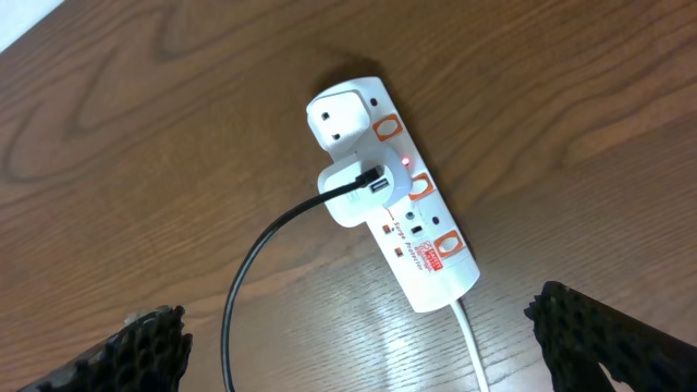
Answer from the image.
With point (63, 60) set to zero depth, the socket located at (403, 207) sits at -63 mm.
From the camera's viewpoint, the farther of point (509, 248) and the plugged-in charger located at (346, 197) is point (509, 248).
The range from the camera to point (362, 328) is 349 mm.
